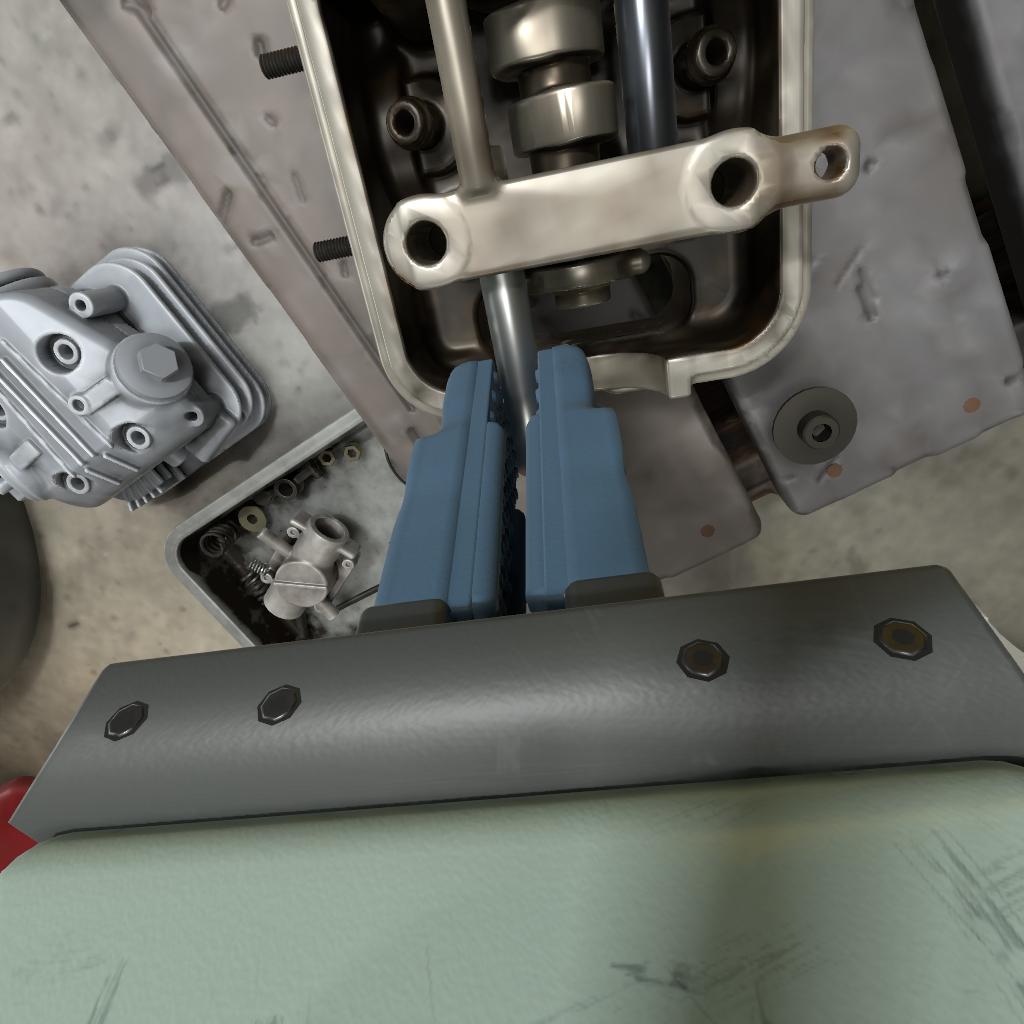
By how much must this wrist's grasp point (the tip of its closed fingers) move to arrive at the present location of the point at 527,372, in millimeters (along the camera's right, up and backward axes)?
(0, 6, 9)

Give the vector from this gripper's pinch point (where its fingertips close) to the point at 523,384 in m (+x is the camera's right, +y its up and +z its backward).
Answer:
(-0.001, 0.004, 0.008)

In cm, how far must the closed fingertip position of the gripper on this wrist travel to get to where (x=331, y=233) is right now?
11.5

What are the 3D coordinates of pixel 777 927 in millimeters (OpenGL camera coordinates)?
(18, -28, -43)

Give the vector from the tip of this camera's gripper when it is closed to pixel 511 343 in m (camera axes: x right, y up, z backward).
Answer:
(-0.004, 0.012, 0.012)

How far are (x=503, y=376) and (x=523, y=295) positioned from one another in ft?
0.059

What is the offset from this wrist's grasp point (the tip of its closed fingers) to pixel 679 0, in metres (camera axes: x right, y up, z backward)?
(0.037, 0.099, -0.003)

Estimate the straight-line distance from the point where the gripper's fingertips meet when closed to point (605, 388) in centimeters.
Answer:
4.7

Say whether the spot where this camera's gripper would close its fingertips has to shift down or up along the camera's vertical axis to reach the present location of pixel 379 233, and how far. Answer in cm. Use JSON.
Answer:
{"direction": "up", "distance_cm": 4.4}

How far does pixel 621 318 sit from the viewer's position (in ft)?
0.726

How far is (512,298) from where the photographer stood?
136 mm

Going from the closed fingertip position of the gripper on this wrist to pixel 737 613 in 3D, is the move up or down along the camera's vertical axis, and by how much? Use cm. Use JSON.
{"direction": "down", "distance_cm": 3.5}

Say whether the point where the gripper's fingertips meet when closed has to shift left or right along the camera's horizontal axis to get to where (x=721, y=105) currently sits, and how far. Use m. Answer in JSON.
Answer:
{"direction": "right", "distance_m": 0.048}

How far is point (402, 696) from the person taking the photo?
6.4cm

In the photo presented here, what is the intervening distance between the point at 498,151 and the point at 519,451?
62mm

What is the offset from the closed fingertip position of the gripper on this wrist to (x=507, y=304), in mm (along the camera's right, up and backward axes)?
(-4, 19, 15)

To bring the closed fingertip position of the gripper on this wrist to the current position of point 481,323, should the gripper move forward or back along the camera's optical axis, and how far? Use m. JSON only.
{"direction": "forward", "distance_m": 0.045}

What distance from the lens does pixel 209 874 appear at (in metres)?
0.053

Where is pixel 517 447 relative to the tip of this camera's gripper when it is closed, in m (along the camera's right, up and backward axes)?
(-0.002, -0.010, 0.000)
